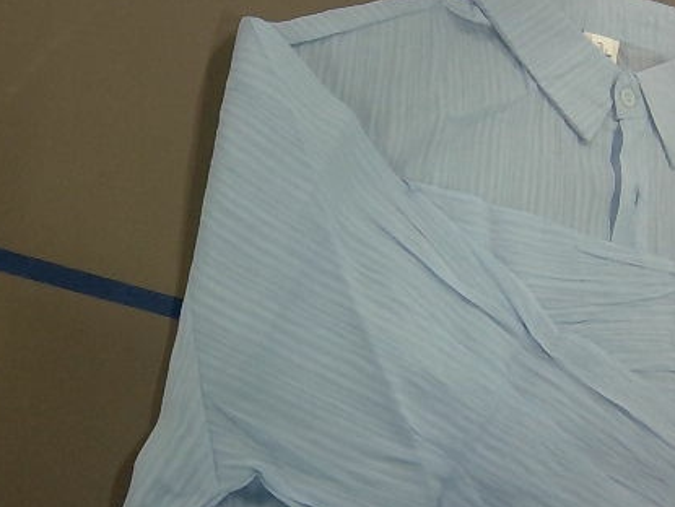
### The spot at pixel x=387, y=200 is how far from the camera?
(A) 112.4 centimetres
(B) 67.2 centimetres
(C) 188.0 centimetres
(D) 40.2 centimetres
(D)

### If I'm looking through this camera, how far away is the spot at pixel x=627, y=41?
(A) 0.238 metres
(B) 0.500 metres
(B)

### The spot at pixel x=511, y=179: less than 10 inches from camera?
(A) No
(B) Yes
(A)

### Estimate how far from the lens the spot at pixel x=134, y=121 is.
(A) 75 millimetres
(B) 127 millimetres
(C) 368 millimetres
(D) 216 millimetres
(C)

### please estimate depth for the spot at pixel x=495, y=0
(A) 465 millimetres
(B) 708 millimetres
(A)

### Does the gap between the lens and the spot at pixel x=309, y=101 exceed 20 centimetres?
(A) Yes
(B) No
(A)

